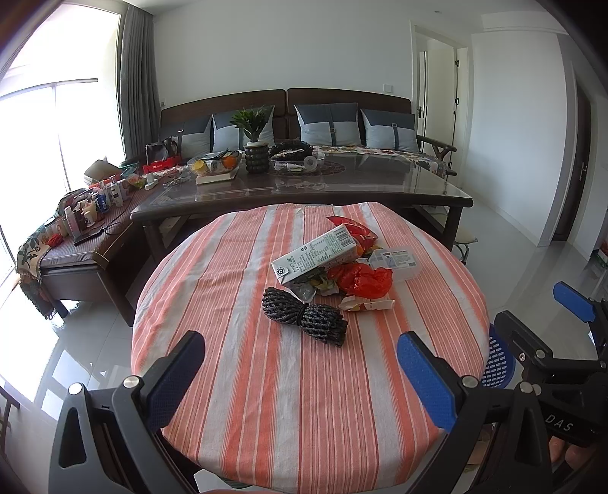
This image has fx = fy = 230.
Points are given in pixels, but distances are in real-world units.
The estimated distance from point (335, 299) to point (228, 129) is 6 ft.
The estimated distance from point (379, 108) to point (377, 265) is 7 ft.
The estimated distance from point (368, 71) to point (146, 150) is 7 ft.
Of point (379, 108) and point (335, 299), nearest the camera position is point (335, 299).
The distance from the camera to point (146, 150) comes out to 5 ft.
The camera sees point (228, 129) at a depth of 6 ft.
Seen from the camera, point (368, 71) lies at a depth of 5 ft.
